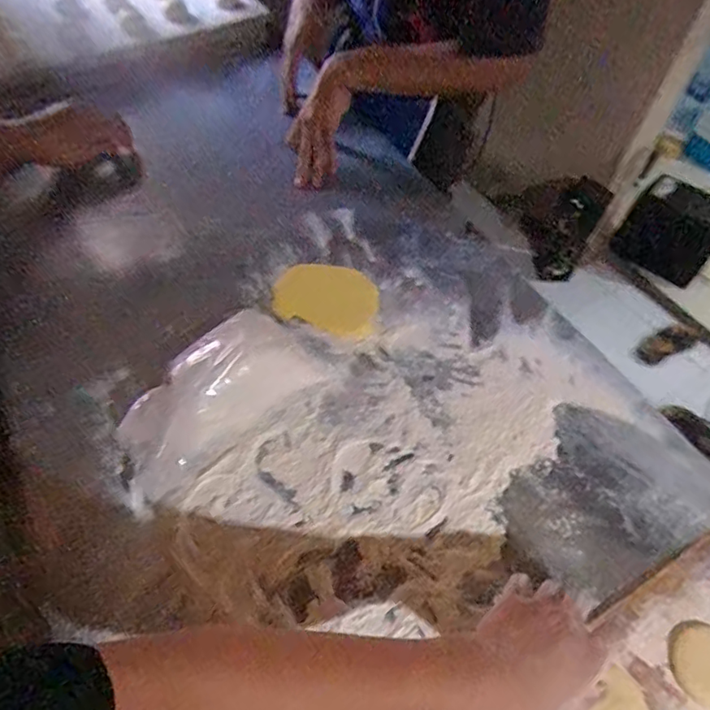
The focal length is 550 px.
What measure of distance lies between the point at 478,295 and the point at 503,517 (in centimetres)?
29.5

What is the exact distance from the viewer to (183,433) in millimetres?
547

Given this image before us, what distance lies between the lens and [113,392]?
63.5cm

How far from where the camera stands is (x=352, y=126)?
2.824ft

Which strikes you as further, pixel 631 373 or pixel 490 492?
pixel 631 373

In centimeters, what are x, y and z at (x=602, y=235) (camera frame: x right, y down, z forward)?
(88.1, -42.4, 195.3)

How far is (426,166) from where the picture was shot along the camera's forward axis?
0.98 metres

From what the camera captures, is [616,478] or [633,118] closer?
[616,478]

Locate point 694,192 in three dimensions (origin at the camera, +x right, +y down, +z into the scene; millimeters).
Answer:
(1150, -552, 1860)

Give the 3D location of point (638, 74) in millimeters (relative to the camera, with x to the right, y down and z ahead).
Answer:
(800, -791, 1545)

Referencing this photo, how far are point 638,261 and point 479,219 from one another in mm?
693

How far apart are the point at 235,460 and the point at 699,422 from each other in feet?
5.28

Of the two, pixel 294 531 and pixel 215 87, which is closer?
pixel 294 531

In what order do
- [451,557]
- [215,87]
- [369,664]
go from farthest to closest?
1. [215,87]
2. [451,557]
3. [369,664]

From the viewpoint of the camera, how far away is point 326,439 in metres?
0.59

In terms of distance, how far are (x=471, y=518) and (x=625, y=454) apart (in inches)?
7.58

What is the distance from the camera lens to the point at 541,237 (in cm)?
187.9

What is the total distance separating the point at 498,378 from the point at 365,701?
0.40 metres

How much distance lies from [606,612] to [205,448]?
1.355ft

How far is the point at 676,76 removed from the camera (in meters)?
1.58

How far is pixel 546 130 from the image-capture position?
1609mm

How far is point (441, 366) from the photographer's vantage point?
2.161 ft

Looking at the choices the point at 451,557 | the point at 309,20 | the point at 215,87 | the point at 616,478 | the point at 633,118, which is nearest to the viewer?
the point at 451,557
